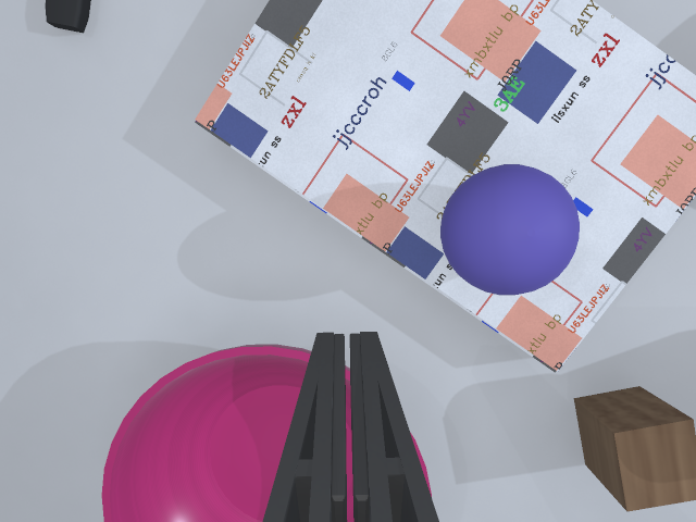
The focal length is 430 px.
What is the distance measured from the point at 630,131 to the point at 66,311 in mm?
244

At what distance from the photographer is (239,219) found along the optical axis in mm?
188

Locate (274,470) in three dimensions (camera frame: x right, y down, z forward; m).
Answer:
(-0.033, 0.094, 0.195)

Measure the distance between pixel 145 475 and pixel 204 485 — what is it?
28mm

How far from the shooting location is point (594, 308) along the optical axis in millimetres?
166

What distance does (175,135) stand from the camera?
0.608ft

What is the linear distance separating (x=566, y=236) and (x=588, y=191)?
0.163 ft

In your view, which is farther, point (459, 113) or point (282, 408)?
point (282, 408)

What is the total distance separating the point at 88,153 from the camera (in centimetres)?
18.8

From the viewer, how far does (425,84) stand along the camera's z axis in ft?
0.525

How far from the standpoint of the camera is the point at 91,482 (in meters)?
0.203

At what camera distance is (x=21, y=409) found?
201 mm

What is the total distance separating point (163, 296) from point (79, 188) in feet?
0.194

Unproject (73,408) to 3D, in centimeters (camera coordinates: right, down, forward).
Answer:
(-12.7, 6.8, 20.0)

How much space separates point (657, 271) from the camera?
18.3 centimetres

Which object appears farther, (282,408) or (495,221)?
(282,408)

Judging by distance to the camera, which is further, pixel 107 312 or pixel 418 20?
pixel 107 312
